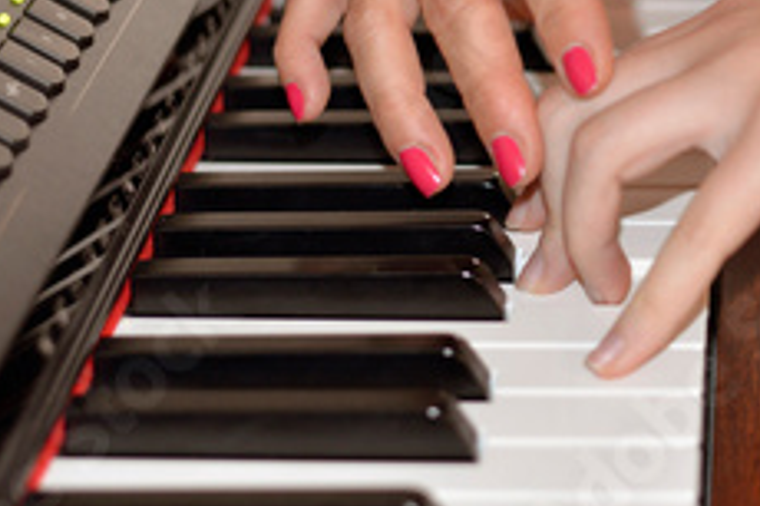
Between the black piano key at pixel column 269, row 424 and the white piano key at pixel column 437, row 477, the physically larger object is the white piano key.
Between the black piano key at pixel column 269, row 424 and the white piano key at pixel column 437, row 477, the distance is 3.9 centimetres.
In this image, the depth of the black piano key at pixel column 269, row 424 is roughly 54.8 centimetres.
